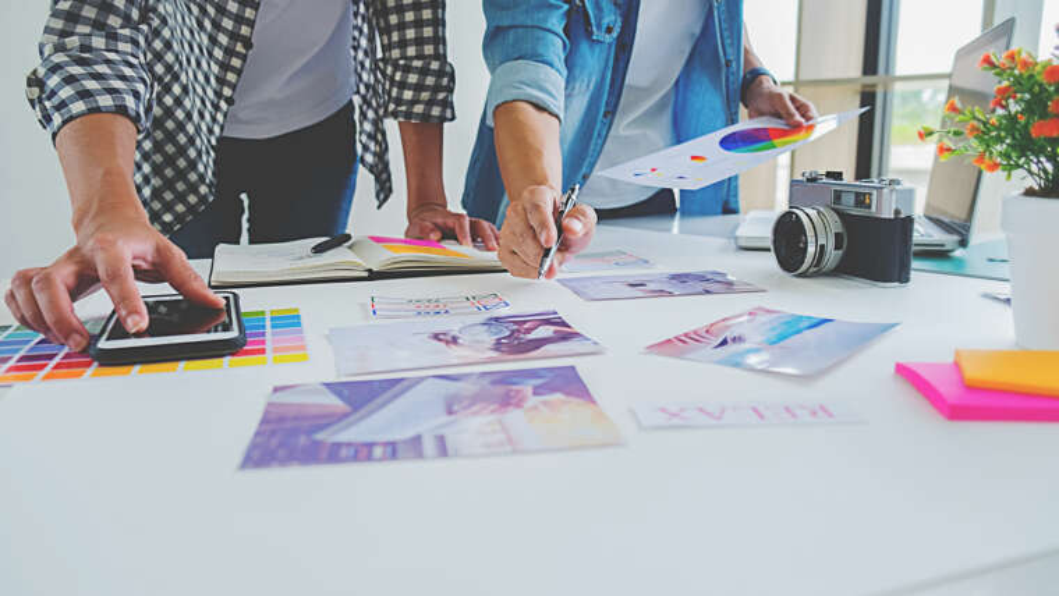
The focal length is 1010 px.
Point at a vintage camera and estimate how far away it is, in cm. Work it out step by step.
Position in the image: (846, 229)
Opposite edges: (774, 226), (911, 231)
Size in pixels = √((911 − 774)² + (231 − 226)²) = 137 px
Actual size ≈ 11.2 cm
Depth = focal length × actual size / size in pixels = 1010 × 11.2 / 137 = 82.6 cm
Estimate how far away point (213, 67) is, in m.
1.043
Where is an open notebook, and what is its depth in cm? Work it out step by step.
Position in the image: (343, 261)
Opposite edges: (212, 269), (496, 258)
Size in pixels = √((496 − 212)² + (269 − 258)²) = 284 px
Actual size ≈ 25.0 cm
Depth = focal length × actual size / size in pixels = 1010 × 25.0 / 284 = 88.9 cm
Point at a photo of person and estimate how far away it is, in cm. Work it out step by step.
Position in the image: (457, 341)
Opposite edges: (335, 350), (594, 341)
Size in pixels = √((594 − 335)² + (350 − 341)²) = 259 px
Actual size ≈ 17.1 cm
Depth = focal length × actual size / size in pixels = 1010 × 17.1 / 259 = 66.7 cm
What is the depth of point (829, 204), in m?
0.833
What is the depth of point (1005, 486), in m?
0.483
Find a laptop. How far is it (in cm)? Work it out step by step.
Position in the image: (945, 176)
Opposite edges: (744, 248), (1012, 34)
Size in pixels = √((1012 − 744)² + (248 − 34)²) = 343 px
Actual size ≈ 32.9 cm
Depth = focal length × actual size / size in pixels = 1010 × 32.9 / 343 = 96.9 cm
